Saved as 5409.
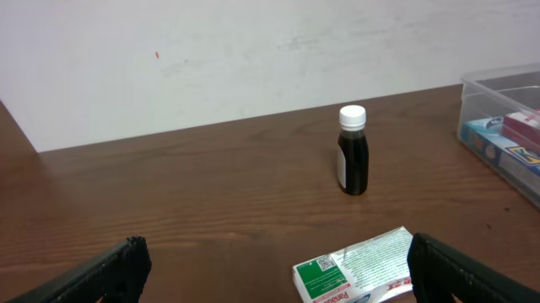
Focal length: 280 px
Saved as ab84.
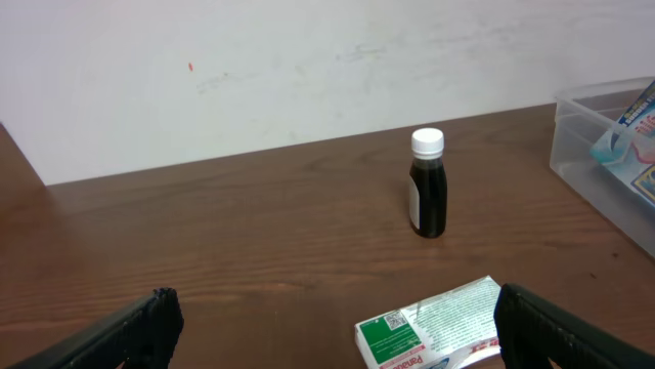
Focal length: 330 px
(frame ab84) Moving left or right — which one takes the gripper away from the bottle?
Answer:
Left
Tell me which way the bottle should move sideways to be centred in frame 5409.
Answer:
Left
